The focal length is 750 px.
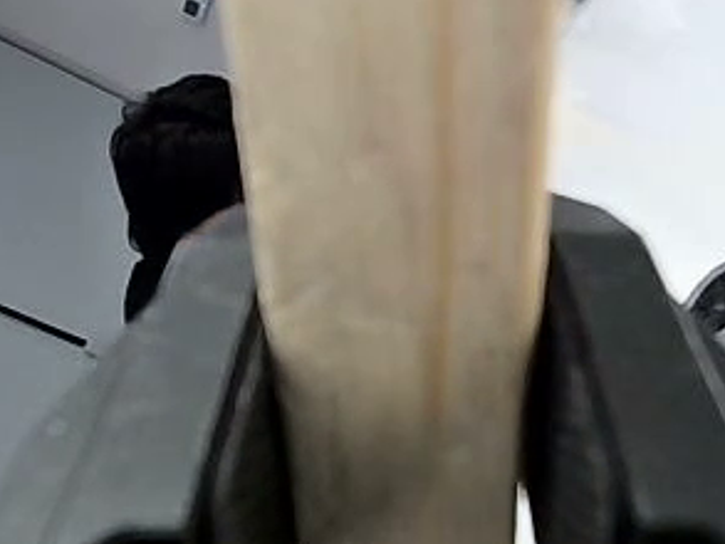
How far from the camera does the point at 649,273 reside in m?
0.069

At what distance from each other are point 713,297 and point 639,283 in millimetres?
255

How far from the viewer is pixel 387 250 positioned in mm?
62

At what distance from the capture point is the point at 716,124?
34.9 cm

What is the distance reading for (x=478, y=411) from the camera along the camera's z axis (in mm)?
69

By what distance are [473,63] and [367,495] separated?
4.2 cm

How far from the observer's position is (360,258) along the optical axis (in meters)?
0.062

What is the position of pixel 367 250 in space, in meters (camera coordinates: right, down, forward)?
(0.000, -0.002, 0.062)

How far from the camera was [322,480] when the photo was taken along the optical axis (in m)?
0.074

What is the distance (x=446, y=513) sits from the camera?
76 millimetres

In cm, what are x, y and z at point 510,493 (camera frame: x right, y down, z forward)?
(1.4, 2.1, 7.4)

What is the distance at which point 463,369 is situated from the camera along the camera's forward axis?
0.066 metres

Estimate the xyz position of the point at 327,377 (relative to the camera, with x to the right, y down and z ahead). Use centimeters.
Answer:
(-0.3, 0.9, 6.7)

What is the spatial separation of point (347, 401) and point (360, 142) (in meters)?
0.024

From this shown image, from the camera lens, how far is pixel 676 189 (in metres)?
0.359

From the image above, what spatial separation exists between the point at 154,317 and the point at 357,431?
21 mm
